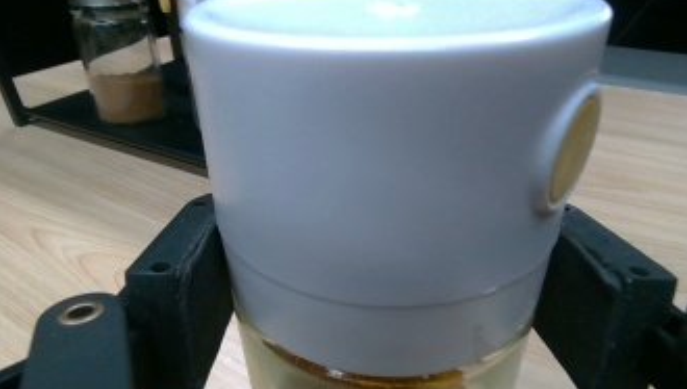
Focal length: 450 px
**Question:** Please report the distance between the lens and the white lid near (386, 136).
**Answer:** 4.7 centimeters

**Question:** If you measured from the camera, how much farther would the surface at (130, 190) be than the surface at (1, 302)?
**Answer:** 8.5 centimeters

**Question:** How far into the scene is the surface at (184, 385), counting from the camera?
**Answer:** 6.9 centimeters

